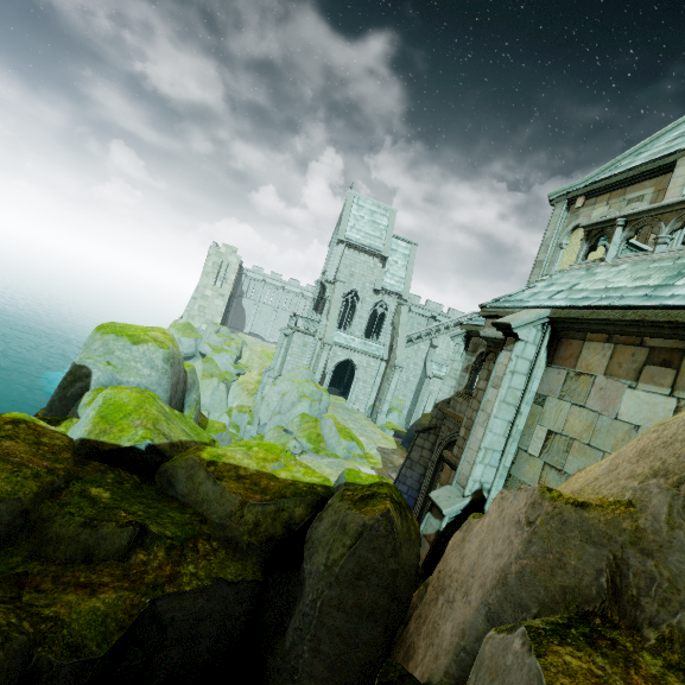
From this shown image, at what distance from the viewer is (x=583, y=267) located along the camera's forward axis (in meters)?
9.11

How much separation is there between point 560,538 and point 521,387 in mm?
5628

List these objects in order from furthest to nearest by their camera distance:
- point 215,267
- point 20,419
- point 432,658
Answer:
point 215,267
point 20,419
point 432,658

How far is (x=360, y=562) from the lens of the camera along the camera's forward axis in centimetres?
468

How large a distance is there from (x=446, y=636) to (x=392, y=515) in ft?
4.85

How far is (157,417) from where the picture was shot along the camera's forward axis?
6921 mm

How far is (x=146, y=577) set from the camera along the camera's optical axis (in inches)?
164

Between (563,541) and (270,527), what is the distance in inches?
149

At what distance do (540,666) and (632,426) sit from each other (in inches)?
208

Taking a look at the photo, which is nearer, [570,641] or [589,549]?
[570,641]

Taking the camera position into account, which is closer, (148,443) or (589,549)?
(589,549)

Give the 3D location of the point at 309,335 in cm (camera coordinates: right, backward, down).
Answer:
(-338, -3822, -66)

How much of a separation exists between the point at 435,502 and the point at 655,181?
36.0 ft

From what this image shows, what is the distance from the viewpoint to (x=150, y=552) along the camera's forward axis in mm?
4463

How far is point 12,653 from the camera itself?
293cm

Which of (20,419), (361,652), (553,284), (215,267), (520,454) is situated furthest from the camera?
(215,267)

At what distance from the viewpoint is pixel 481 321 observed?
1490cm

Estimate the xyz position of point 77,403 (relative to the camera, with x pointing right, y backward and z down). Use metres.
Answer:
(-6.11, -8.64, 1.41)

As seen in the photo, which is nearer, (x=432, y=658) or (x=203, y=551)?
(x=432, y=658)

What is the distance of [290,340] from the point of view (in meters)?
37.7

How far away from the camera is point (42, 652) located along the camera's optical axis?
314cm

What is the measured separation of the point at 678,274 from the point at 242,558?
8.26m

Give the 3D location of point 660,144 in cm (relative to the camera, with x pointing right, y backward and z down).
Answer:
(1046, -1278, -650)
